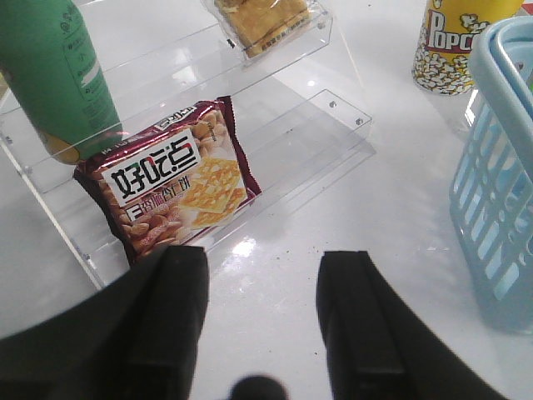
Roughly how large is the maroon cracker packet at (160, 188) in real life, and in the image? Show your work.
Real span ≈ 13.7 cm
Endpoints: (106, 215), (241, 148)
Span in pixels = √((241 − 106)² + (215 − 148)²) = 151 px
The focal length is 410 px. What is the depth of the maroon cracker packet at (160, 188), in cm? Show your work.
Depth = focal length × real span ÷ span in pixels = 410 × 13.7 ÷ 151 = 37.2 cm
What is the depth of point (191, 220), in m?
0.383
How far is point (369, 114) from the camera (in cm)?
54.6
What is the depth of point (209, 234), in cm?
40.8
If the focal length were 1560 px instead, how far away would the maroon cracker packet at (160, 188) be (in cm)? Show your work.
Depth = focal length × real span ÷ span in pixels = 1560 × 13.7 ÷ 151 = 141.5 cm
